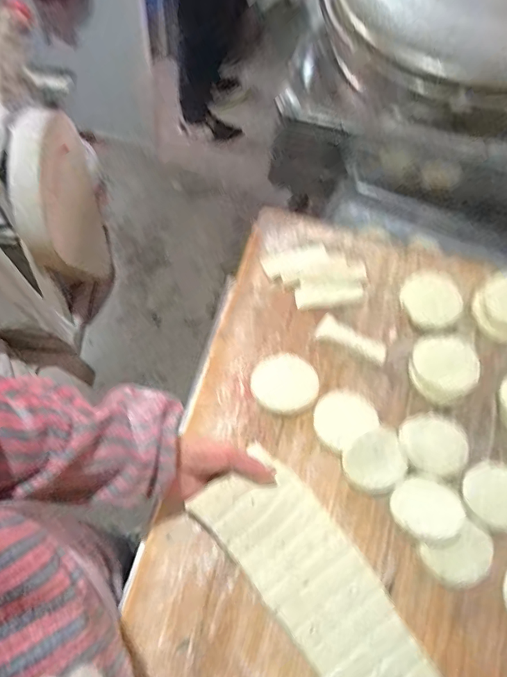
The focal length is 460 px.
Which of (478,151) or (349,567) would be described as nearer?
(349,567)

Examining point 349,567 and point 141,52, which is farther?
point 141,52

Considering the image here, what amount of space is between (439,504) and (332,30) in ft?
3.628

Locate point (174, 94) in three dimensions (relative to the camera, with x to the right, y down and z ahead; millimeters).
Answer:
(-334, -930, 2056)

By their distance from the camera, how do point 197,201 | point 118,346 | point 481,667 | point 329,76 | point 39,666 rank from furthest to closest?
point 197,201 → point 118,346 → point 329,76 → point 481,667 → point 39,666

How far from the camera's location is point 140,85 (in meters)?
1.992

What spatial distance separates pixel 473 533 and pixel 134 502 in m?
0.377

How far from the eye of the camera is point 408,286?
26.70 inches

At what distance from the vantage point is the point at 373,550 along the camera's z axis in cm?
48.9

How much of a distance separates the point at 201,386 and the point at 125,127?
1829 mm

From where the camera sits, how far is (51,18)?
66.77 inches

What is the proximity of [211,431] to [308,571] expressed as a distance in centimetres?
19.3

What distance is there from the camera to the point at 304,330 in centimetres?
63.2

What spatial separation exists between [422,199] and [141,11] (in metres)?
1.256

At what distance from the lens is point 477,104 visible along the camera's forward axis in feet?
3.292

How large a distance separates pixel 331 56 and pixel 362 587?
45.44 inches

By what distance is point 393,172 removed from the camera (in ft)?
3.732

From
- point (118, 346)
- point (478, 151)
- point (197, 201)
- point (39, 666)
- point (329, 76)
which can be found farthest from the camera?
point (197, 201)

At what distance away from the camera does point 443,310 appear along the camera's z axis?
0.653 m

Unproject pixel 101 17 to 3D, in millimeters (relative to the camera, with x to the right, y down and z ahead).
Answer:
(-524, -1036, 1761)

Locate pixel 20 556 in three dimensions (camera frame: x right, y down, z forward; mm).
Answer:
(-124, 115, 216)

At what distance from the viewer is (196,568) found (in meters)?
0.462

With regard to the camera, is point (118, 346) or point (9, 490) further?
point (118, 346)
